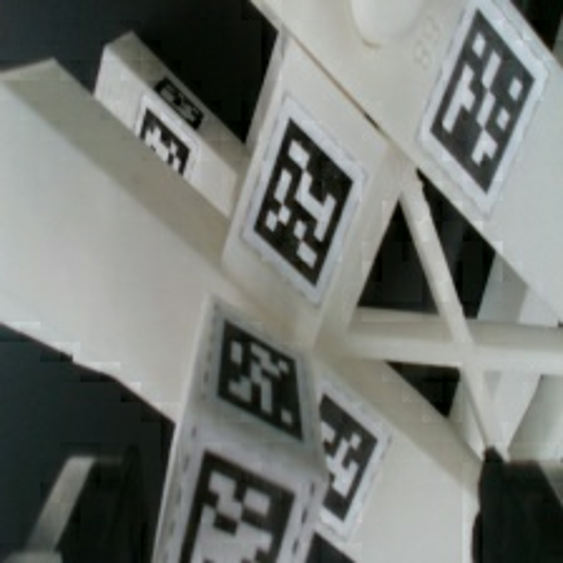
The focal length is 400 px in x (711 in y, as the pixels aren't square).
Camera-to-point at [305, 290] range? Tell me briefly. That's 11.4 cm.
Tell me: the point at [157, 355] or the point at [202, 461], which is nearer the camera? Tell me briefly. The point at [202, 461] is closest.
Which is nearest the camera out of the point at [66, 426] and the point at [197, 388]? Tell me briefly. The point at [197, 388].
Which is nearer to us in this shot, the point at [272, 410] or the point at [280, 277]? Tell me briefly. The point at [272, 410], by the look of it.
